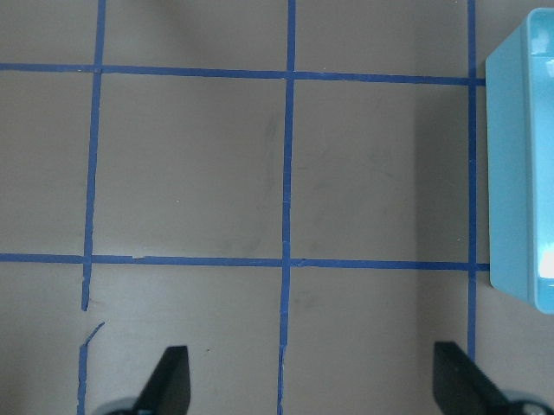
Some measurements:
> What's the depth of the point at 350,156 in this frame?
~20.2 inches
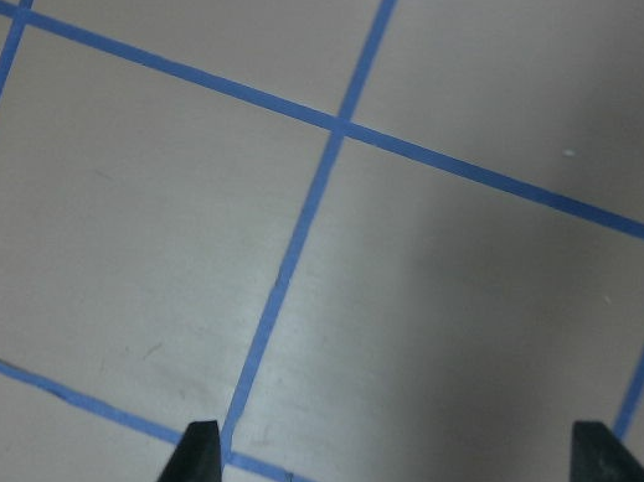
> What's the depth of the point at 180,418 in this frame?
~16.0 inches
